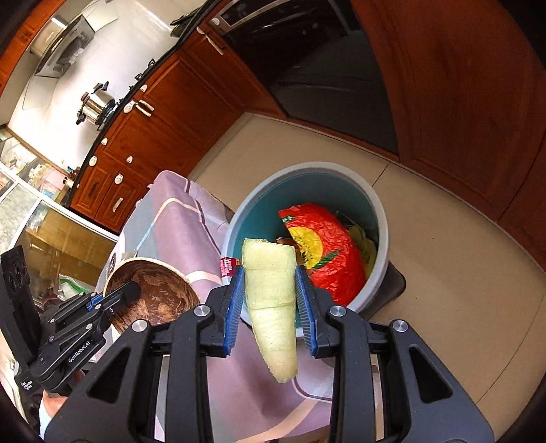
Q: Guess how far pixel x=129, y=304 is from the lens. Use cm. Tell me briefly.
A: The estimated depth of pixel x=129, y=304 from the camera is 16.2 centimetres.
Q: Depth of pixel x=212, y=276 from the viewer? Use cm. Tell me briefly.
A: The distance between the lens and pixel x=212, y=276 is 26.9 centimetres.
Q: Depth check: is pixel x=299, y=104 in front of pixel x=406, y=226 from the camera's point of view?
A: Nope
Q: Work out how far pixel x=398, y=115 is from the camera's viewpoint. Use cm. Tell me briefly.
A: The depth of pixel x=398, y=115 is 39.3 centimetres.
